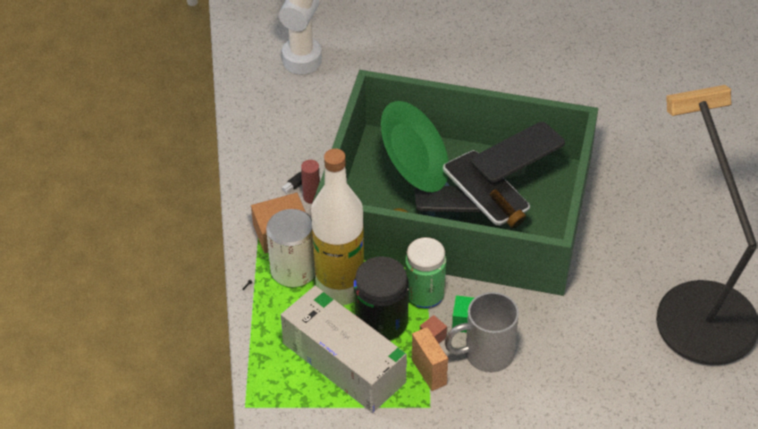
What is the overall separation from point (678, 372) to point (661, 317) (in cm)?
9.2

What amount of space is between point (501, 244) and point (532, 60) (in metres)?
0.521

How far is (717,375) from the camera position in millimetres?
2262

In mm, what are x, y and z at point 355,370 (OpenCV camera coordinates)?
(-34, 225, 2183)

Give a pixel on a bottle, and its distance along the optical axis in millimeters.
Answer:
(337,231), 2216 millimeters

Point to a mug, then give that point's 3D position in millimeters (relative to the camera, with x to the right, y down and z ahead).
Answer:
(484, 342), at (155, 188, 2215)

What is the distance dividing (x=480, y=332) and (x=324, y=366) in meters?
0.239

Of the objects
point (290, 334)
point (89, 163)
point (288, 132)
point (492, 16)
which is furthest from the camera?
point (89, 163)

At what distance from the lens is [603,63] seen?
269.5cm

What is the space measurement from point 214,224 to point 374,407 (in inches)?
54.03

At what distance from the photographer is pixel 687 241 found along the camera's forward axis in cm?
243.0

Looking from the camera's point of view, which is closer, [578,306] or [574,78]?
[578,306]

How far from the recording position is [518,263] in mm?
2326

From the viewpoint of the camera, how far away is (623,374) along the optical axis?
2266mm

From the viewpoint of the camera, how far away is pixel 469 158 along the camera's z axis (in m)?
2.438

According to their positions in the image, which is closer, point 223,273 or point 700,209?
point 700,209

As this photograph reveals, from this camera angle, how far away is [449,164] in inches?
95.46

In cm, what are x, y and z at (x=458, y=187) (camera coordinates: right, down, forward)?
(12.7, -4.4, 243.6)

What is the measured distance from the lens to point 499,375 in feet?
7.433
